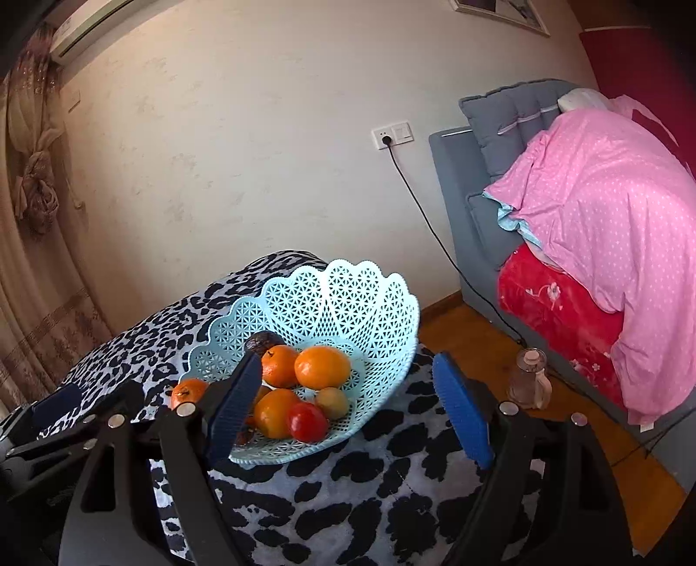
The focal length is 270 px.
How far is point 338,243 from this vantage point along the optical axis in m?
1.09

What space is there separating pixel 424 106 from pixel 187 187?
1.07 m

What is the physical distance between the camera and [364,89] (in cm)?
90.0

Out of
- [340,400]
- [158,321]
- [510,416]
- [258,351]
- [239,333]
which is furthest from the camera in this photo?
[158,321]

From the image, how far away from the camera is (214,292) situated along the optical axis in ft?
1.64

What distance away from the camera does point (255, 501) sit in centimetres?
13.5

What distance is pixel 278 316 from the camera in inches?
11.66

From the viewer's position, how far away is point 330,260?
1111 millimetres

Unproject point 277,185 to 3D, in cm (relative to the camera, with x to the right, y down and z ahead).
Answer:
(-25.8, -38.5, 96.0)

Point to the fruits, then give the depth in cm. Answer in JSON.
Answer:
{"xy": [322, 368], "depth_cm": 19.7}

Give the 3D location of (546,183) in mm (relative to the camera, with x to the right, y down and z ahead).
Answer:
(739, -373, 719)

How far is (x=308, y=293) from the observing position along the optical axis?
29.9cm

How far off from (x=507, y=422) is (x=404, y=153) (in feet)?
3.83

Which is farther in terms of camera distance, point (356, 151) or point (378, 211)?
point (378, 211)

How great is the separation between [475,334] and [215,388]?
4.053 feet

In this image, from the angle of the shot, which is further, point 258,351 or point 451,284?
point 451,284

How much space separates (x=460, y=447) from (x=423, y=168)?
1.17 metres

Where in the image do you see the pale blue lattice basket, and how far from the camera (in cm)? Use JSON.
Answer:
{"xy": [365, 304], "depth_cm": 26.3}

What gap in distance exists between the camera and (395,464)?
14.0 centimetres
